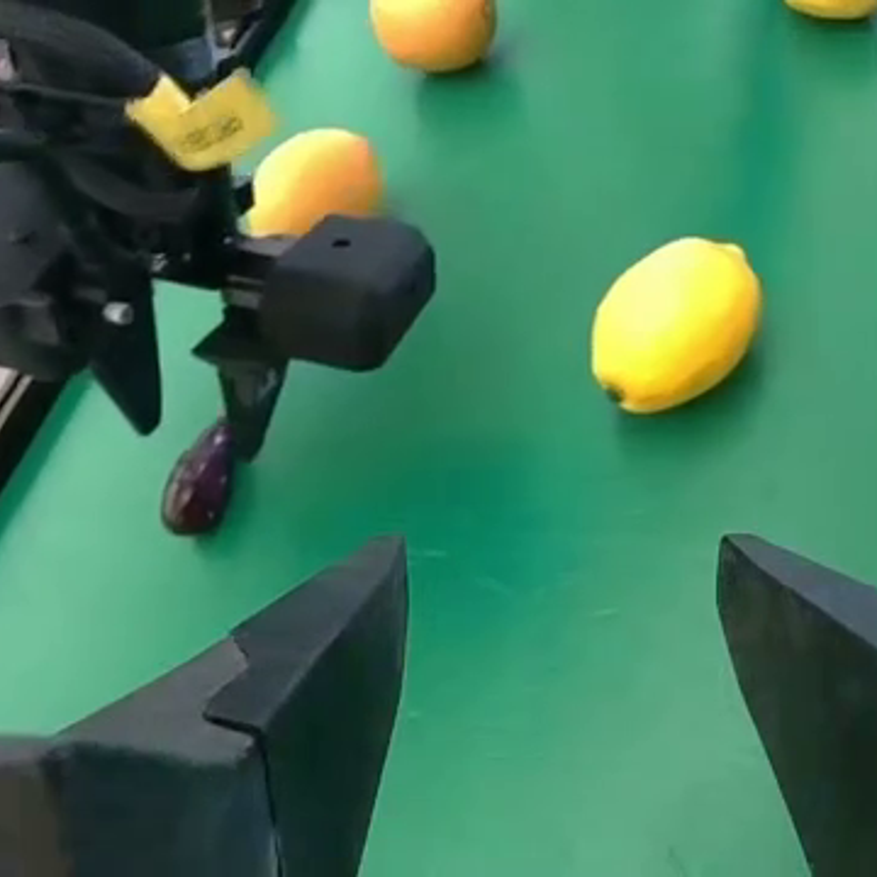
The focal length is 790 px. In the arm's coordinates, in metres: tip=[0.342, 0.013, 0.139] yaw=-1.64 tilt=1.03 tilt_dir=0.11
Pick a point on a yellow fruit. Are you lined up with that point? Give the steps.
Yellow fruit: at (676, 317)
Going straight down, the gripper lands at: (675, 817)
Error right in the picture ≈ 0.024 m
Error up in the picture ≈ 0.140 m
Picture right, in the arm's axes = (cos(yaw), sin(yaw)) = (cos(-1.64), sin(-1.64)) = (-0.069, -0.998)
Picture up, in the arm's axes = (-sin(yaw), cos(yaw)) = (0.998, -0.069)
Move = error right * picture right + error up * picture up = 0.024 * (-0.069, -0.998) + 0.140 * (0.998, -0.069) = (0.138, -0.034) m
Goal = tip + move = (0.342, 0.013) + (0.138, -0.034) = (0.480, -0.021) m
Distance to move = sqrt(0.138^2 + (-0.034)^2) = 0.142 m
Lined up (within 0.02 m)? 0.142 >= 0.02, so no
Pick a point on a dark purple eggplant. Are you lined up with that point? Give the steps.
Dark purple eggplant: at (200, 486)
Going straight down, the gripper lands at: (675, 817)
Error right in the picture ≈ -0.174 m
Error up in the picture ≈ 0.133 m
Picture right, in the arm's axes = (cos(yaw), sin(yaw)) = (cos(-1.64), sin(-1.64)) = (-0.069, -0.998)
Picture up, in the arm's axes = (-sin(yaw), cos(yaw)) = (0.998, -0.069)
Move = error right * picture right + error up * picture up = -0.174 * (-0.069, -0.998) + 0.133 * (0.998, -0.069) = (0.145, 0.164) m
Goal = tip + move = (0.342, 0.013) + (0.145, 0.164) = (0.487, 0.177) m
Distance to move = sqrt(0.145^2 + 0.164^2) = 0.219 m
Lined up (within 0.02 m)? 0.219 >= 0.02, so no
